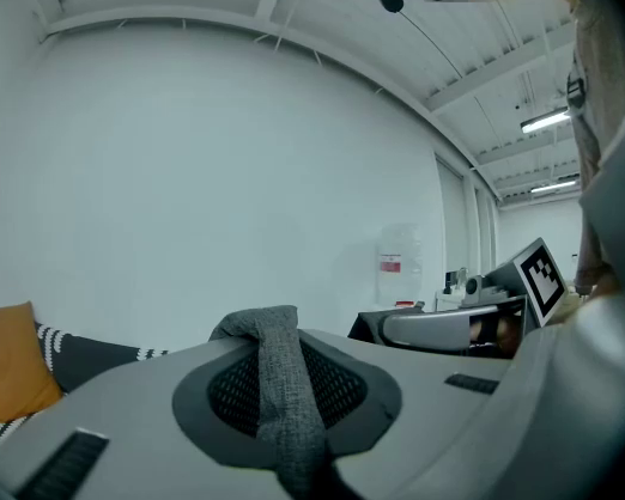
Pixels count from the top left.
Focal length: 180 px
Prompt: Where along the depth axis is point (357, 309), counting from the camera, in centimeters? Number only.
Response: 115.2

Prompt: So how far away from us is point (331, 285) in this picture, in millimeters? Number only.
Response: 1053

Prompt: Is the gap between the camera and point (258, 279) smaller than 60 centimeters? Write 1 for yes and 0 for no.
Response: 0

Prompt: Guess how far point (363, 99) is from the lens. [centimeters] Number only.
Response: 130.9

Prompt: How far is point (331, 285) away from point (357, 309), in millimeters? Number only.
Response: 273

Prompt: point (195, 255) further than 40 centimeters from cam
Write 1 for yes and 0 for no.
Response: 1

